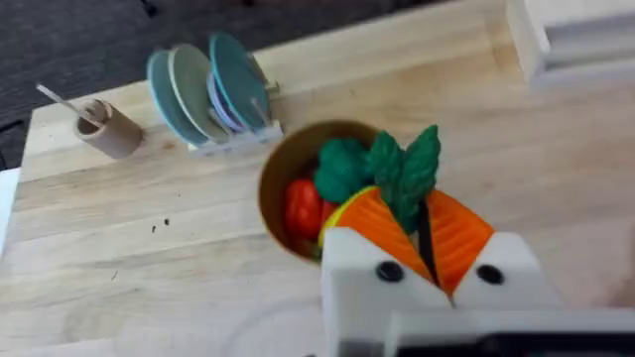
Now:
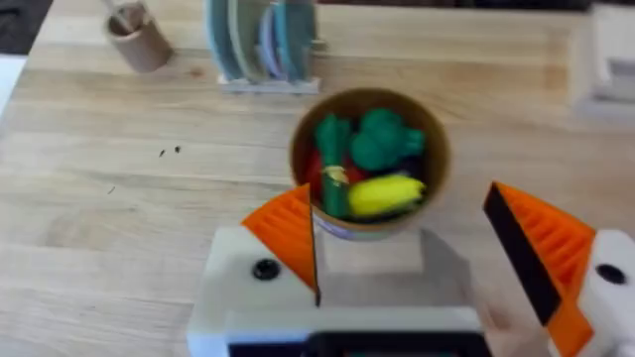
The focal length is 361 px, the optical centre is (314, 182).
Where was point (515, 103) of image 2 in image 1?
[471, 93]
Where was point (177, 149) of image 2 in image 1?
[166, 222]
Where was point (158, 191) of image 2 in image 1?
[156, 266]
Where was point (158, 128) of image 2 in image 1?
[144, 206]
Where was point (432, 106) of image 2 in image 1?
[392, 118]
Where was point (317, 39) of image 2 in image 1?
[267, 84]
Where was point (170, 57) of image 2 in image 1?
[142, 137]
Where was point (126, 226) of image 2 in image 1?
[133, 307]
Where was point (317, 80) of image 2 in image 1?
[277, 123]
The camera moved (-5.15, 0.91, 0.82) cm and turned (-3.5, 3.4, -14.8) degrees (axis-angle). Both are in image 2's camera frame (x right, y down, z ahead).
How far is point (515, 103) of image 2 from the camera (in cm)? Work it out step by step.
Same point in image 1: (471, 93)
Lens distortion: small
Corrected for the turn = (471, 93) rotated by (3.5, -3.4, 14.8) degrees = (468, 112)
Parallax in x = 468 - 515 = -47 px
Pixels from centre = 468 - 314 = 154 px
Depth = (focal length · move right - pixels from centre · move ahead) / parallax = (361 · (-5.15) - 154 · 0.82) / (-47) = (-1859.15 - 126.28) / (-47) = -1985.43 / (-47) = 42.2 cm
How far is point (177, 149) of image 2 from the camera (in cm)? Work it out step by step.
Same point in image 1: (166, 222)
Lens distortion: small
Corrected for the turn = (166, 222) rotated by (3.5, -3.4, 14.8) degrees = (138, 158)
Parallax in x = 138 - 177 = -39 px
Pixels from centre = 138 - 314 = -176 px
Depth = (focal length · move right - pixels from centre · move ahead) / parallax = (361 · (-5.15) - (-176) · 0.82) / (-39) = (-1859.15 - (-144.32)) / (-39) = -1714.83 / (-39) = 44.0 cm
